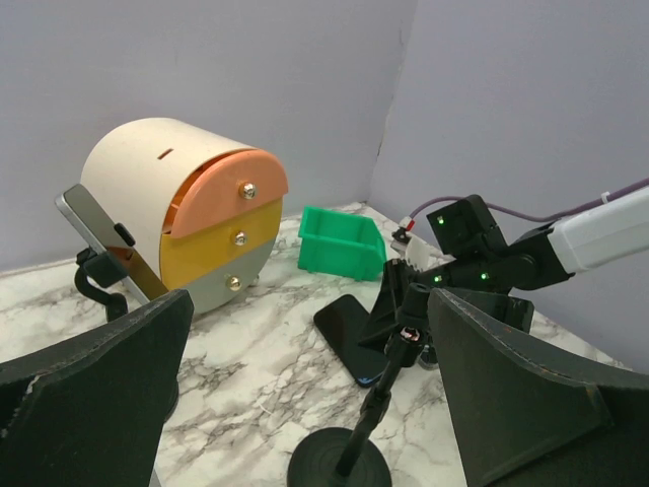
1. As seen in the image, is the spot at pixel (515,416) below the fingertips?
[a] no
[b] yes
b
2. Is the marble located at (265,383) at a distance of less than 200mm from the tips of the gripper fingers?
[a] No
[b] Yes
a
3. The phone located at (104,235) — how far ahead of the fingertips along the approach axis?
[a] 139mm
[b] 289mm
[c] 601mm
a
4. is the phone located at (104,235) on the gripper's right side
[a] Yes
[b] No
b
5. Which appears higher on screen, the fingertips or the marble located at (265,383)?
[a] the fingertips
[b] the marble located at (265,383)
a
